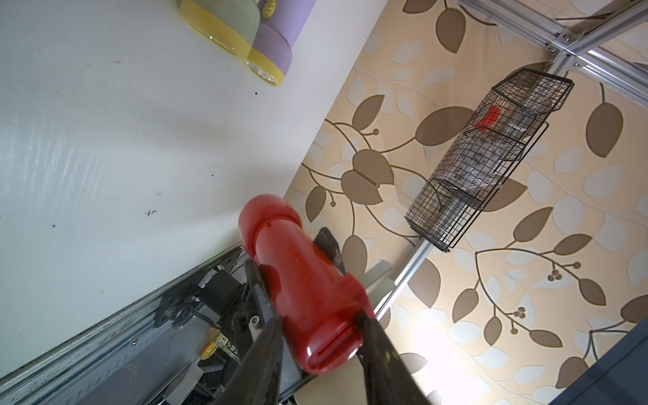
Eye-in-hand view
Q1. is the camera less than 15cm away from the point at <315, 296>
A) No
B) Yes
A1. B

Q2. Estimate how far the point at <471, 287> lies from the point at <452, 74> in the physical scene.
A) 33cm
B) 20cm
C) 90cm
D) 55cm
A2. D

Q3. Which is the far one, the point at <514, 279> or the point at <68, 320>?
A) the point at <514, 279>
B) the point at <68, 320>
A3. A

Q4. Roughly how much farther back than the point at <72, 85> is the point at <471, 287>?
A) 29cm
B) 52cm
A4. B

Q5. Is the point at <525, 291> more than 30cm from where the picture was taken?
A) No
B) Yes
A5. B

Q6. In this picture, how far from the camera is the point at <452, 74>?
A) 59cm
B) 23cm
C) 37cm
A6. A

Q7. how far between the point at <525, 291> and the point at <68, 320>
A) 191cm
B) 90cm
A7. B

